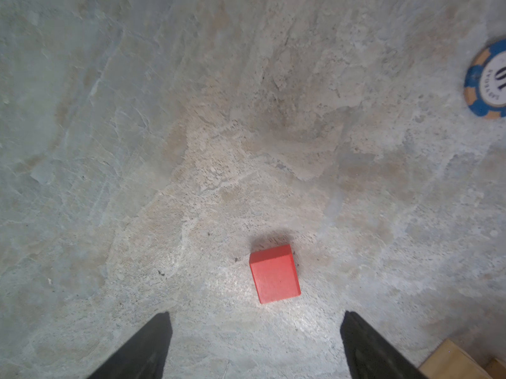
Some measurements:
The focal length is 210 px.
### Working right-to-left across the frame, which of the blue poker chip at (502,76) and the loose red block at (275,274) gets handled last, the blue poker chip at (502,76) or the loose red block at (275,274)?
The loose red block

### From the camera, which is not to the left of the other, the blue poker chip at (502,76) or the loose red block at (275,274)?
The blue poker chip

